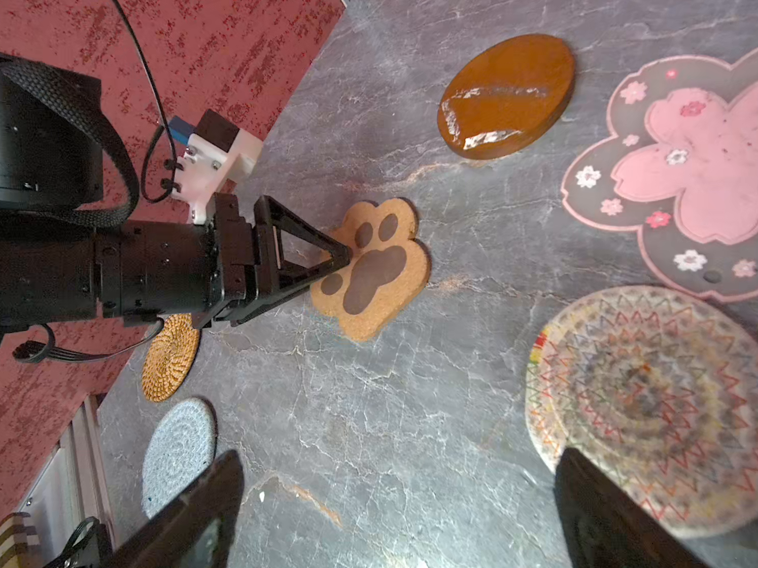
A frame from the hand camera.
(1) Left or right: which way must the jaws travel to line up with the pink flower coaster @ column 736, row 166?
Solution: right
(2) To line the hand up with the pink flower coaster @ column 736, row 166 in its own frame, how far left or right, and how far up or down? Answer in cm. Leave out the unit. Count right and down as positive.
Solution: [18.4, -5.5]
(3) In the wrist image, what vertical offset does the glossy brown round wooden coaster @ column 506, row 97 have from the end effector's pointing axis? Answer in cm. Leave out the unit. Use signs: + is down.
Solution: -8.5
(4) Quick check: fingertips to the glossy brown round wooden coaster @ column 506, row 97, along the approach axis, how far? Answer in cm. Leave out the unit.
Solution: 24.2
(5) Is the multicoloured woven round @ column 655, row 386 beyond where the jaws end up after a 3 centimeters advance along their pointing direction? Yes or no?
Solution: yes
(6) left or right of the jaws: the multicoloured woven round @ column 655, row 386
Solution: right
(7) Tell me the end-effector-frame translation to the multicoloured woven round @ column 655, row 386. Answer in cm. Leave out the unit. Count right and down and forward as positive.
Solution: [12.6, 2.9, 6.1]
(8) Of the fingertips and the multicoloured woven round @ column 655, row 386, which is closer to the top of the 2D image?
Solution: the multicoloured woven round @ column 655, row 386
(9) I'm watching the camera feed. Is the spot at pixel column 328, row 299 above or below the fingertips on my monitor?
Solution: above
